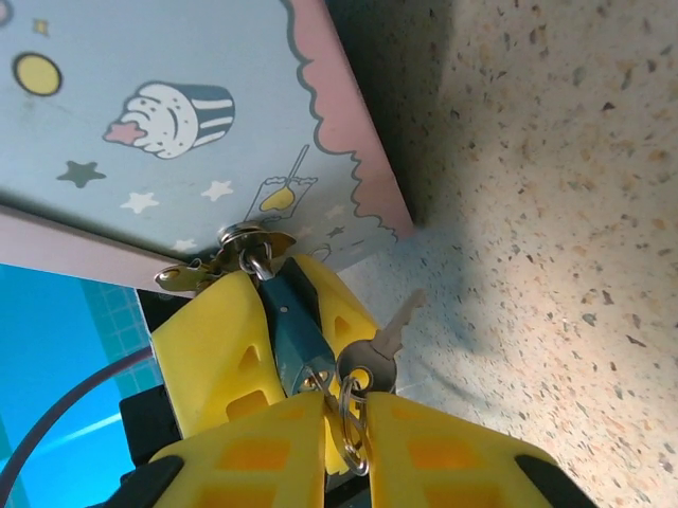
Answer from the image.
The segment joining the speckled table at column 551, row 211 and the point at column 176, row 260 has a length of 91 mm.
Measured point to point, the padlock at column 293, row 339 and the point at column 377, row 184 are 55 mm apart.
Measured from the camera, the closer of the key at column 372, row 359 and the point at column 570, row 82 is the point at column 570, row 82.
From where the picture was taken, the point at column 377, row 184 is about 122 mm away.
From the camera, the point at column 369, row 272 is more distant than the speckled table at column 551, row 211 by 223 mm.
